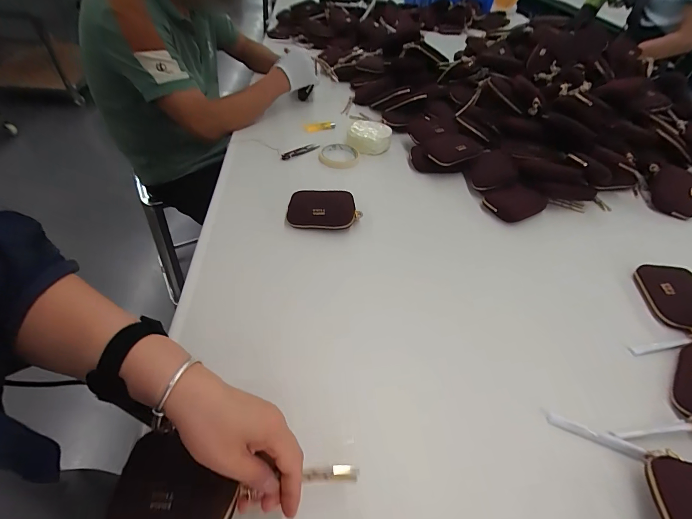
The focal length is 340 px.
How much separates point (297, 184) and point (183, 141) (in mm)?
365

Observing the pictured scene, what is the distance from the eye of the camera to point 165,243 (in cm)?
114.7

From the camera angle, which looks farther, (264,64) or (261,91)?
(264,64)

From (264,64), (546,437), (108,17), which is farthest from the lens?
(264,64)

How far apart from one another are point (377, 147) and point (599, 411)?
625mm

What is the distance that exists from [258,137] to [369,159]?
273 millimetres

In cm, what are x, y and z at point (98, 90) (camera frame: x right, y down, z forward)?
(-59.9, -40.8, 80.1)

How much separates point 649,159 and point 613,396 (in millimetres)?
640

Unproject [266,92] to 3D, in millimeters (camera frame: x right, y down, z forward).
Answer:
(-205, -427, 853)

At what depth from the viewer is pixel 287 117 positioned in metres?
0.872

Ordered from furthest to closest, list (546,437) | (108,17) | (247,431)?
(108,17)
(546,437)
(247,431)

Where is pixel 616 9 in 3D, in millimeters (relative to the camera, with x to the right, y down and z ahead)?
(1166, -1079, 1461)

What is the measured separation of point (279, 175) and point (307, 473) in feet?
2.051

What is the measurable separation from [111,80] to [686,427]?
1164mm

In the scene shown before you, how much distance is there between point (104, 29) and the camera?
2.206ft

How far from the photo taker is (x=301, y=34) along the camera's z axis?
1.327m

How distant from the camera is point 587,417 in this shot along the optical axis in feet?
1.287

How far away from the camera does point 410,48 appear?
101.6 cm

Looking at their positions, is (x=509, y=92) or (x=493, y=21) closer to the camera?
(x=509, y=92)

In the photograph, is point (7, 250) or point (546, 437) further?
point (546, 437)

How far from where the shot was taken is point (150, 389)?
10.59 inches

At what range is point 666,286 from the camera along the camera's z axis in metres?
0.527

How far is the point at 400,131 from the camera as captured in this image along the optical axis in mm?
866
